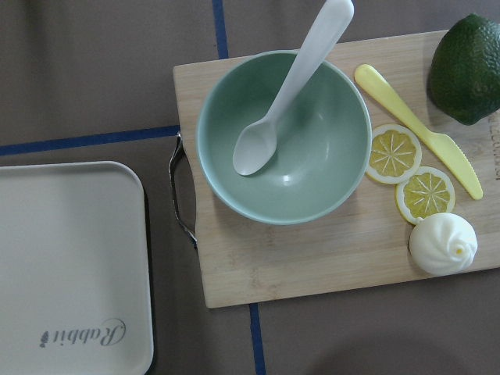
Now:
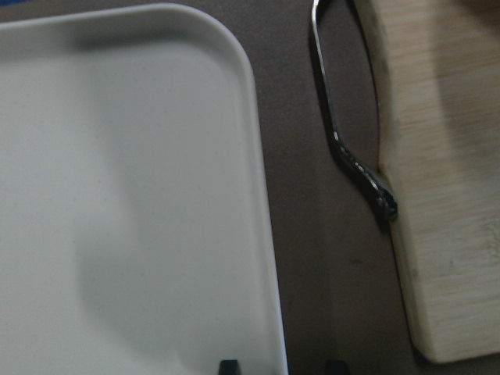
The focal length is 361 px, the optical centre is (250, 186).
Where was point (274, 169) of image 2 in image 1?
[153, 227]
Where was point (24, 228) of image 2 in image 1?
[49, 245]
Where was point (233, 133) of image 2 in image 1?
[137, 211]
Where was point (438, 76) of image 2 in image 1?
[213, 196]
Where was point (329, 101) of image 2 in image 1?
[176, 200]
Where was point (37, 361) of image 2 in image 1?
[50, 301]
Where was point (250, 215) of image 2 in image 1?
[142, 245]
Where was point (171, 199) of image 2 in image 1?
[110, 236]
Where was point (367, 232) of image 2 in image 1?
[190, 254]
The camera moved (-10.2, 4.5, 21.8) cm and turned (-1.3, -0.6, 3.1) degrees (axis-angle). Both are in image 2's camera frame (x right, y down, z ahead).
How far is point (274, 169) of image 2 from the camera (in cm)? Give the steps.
Match in image 1: (153, 227)
Lens distortion: small
Without the rotation = (153, 227) rotated by (1.3, 0.6, -3.1) degrees = (159, 224)
Parallax in x = 159 - 274 = -115 px
Pixels from centre = 159 - 250 = -91 px
Depth = (focal length × move right - pixels from centre × move ahead) / parallax = (361 × (-10.2) - (-91) × 21.8) / (-115) = (-3682.2 - (-1983.8)) / (-115) = -1698.4 / (-115) = 14.8 cm
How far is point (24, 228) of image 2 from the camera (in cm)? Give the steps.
Match in image 1: (49, 245)
Lens distortion: small
Without the rotation = (49, 245) rotated by (1.3, 0.6, -3.1) degrees = (58, 247)
Parallax in x = 58 - 24 = 34 px
Pixels from centre = 58 - 250 = -192 px
Depth = (focal length × move right - pixels from centre × move ahead) / parallax = (361 × (-10.2) - (-192) × 21.8) / 34 = (-3682.2 - (-4185.6)) / 34 = 503.4 / 34 = 14.8 cm
